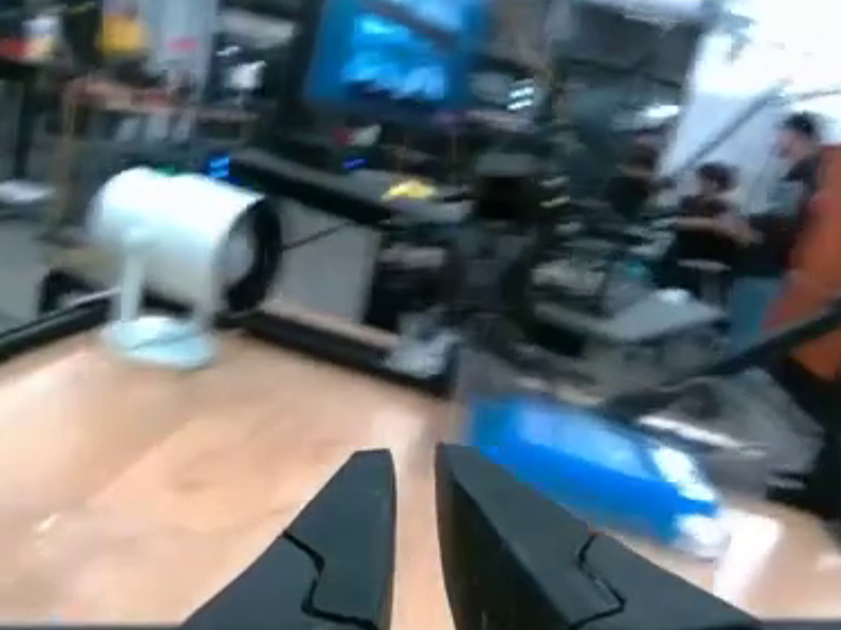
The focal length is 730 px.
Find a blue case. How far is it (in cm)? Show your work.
Pixel: (633, 485)
Edge pixels: (466, 418), (716, 517)
Apparent size = √((716 − 466)² + (517 − 418)²) = 269 px
Actual size ≈ 21.2 cm
Depth = focal length × actual size ÷ apparent size = 730 × 21.2 ÷ 269 = 57.5 cm
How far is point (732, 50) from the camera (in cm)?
350.0
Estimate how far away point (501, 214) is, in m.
0.590
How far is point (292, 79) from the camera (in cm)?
122.7
